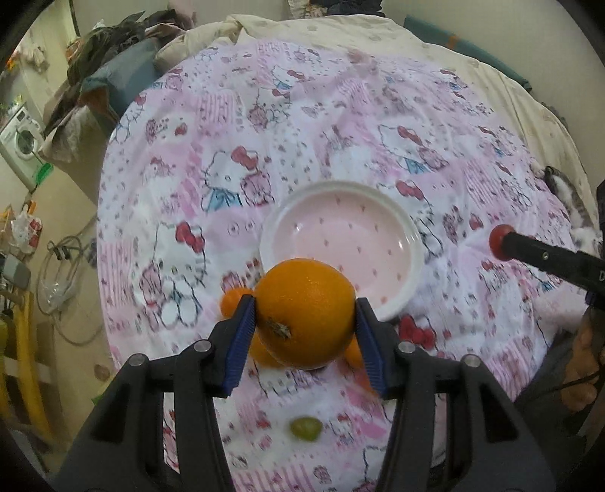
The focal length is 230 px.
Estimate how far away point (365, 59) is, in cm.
48.6
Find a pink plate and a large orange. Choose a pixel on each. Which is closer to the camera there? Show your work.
Pink plate: at (343, 224), depth ≈ 31.7 cm
Large orange: at (305, 301), depth ≈ 10.4 cm
Depths: 10.4 < 31.7
Answer: large orange
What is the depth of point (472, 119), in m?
0.474
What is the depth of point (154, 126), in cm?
34.0
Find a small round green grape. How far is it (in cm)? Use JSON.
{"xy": [305, 427], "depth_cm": 17.5}
